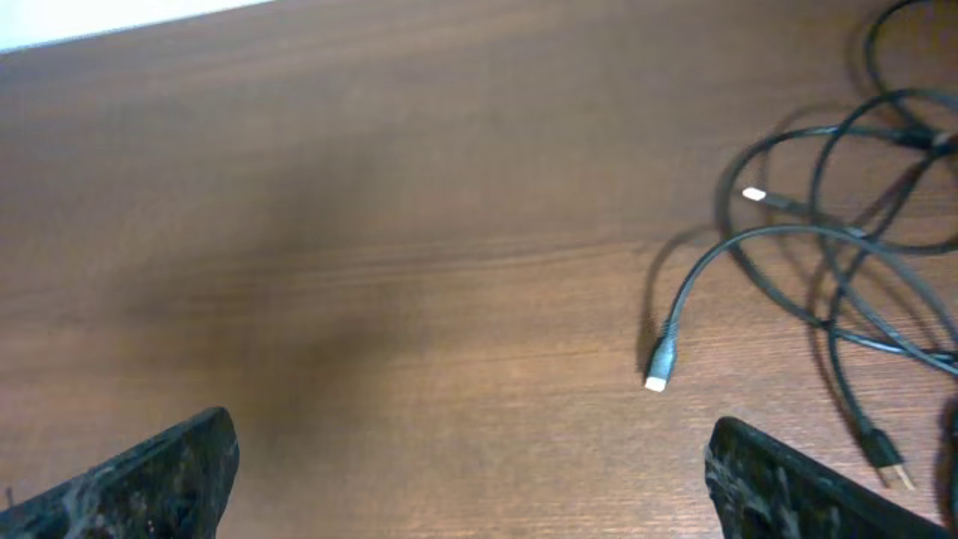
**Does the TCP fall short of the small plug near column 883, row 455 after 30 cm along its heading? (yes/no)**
no

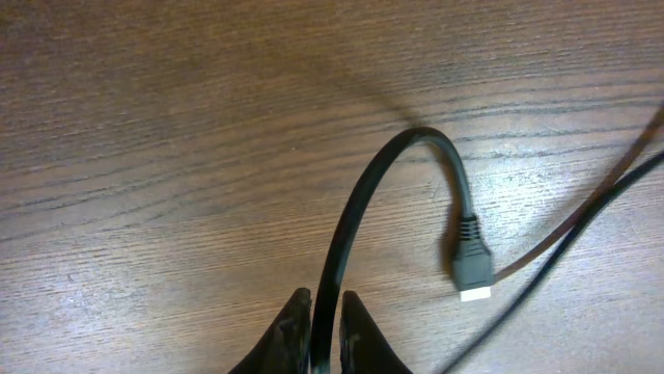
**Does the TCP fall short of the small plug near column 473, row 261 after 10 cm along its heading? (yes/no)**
no

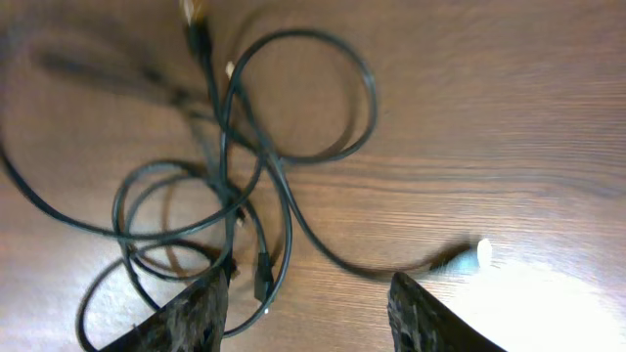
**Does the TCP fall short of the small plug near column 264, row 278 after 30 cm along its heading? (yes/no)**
no

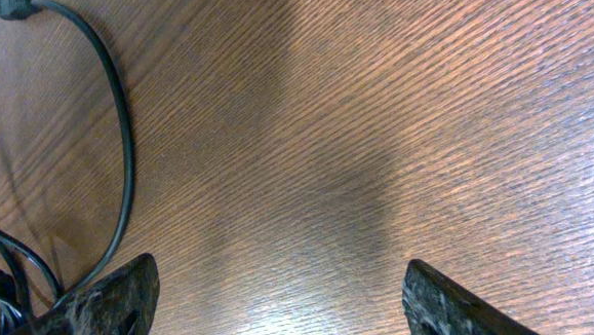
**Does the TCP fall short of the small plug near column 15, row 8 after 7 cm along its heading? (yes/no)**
yes

